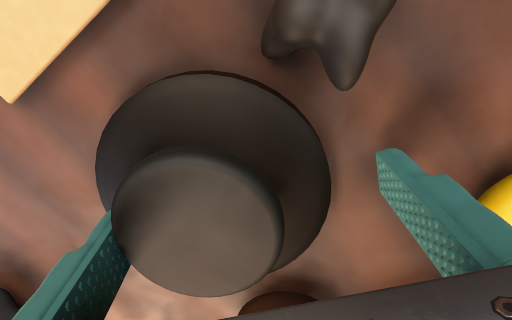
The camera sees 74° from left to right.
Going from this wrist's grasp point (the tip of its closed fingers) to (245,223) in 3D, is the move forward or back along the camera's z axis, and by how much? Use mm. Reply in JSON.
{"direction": "back", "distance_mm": 28}

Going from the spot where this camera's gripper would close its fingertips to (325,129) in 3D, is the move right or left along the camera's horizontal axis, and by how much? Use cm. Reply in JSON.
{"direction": "right", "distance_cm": 3.2}

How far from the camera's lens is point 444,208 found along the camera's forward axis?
0.098 m

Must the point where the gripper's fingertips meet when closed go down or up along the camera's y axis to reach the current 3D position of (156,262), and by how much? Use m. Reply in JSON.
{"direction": "down", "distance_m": 0.024}

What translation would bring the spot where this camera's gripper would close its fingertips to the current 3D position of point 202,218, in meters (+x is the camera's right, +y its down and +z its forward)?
(-0.018, 0.004, -0.027)

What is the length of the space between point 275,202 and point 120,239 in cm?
6.3

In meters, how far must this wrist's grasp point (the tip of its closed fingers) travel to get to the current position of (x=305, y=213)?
0.025

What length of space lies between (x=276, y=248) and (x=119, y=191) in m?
0.062

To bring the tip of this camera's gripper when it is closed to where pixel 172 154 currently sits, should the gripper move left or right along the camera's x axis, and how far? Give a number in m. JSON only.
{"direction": "left", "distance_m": 0.028}

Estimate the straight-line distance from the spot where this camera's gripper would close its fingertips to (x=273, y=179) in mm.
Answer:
13

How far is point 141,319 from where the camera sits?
21.1 centimetres

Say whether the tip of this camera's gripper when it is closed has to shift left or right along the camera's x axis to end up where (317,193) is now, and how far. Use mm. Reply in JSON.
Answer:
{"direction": "right", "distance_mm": 28}

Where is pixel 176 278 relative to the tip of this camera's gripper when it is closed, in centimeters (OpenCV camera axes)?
(-3.1, 3.1, -1.3)

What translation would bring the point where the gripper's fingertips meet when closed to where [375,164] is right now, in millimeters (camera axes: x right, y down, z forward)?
(56, -15, 2)

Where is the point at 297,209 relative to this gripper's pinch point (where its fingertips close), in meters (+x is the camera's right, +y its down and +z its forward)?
(0.020, 0.005, 0.001)

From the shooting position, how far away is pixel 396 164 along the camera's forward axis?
5.07 inches

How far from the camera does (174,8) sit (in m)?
0.132

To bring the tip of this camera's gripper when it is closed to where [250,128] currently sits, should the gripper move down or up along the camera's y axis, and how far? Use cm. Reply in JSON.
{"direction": "up", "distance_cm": 3.0}

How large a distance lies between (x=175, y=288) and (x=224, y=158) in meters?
0.063

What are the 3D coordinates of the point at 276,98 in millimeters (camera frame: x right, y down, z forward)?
(8, -25, 135)
